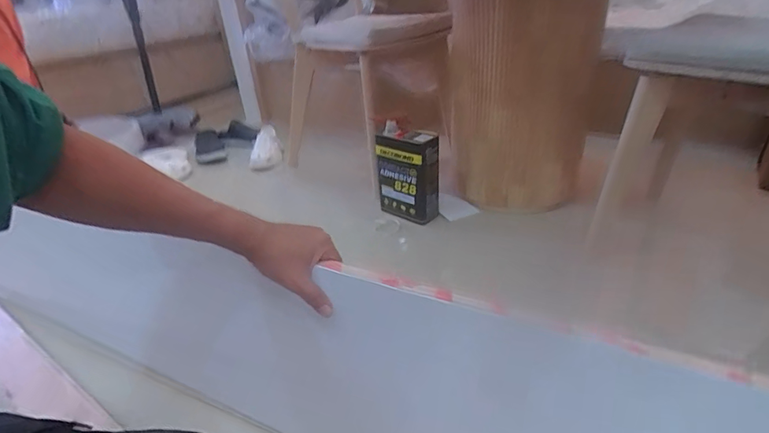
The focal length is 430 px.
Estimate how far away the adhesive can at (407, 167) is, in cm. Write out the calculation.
Edge pixels: (415, 131), (416, 223)
Real size ≈ 25.9 cm
Size in the image = √((416 - 415)² + (223 - 131)²) = 92 px
Depth = focal length × real size / size in the image = 430 × 25.9 / 92 = 121.1 cm
